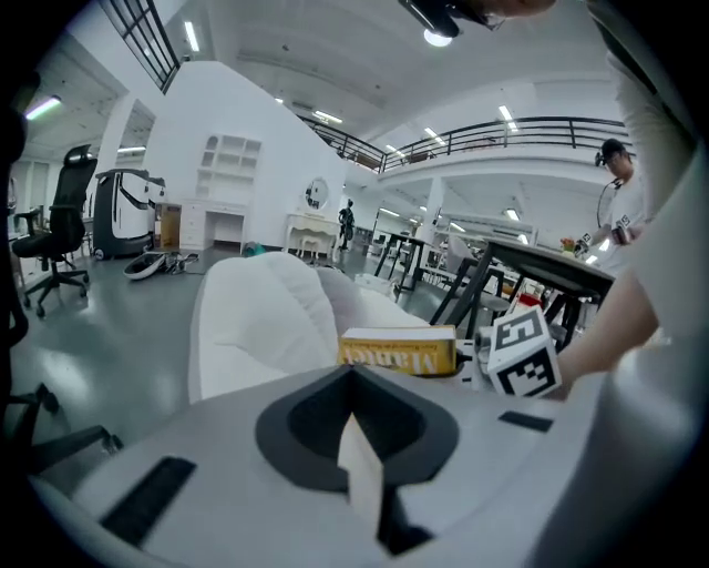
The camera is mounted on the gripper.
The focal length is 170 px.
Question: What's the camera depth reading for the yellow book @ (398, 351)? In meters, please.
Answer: 0.18 metres

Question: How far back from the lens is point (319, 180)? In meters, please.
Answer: 2.85 metres

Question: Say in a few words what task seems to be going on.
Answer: Handling a yellow and white item by a sofa

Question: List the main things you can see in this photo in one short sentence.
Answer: A gripper, a white sofa, a yellow and white box-like item, a cube with black and white markers, an office chair, white furniture, dark tables and a person in a cap.

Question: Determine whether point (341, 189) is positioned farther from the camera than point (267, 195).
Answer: yes

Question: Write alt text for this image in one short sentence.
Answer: Fisheye view from a gripper near a white sofa in a large, bright indoor space with a balcony and assorted furniture.

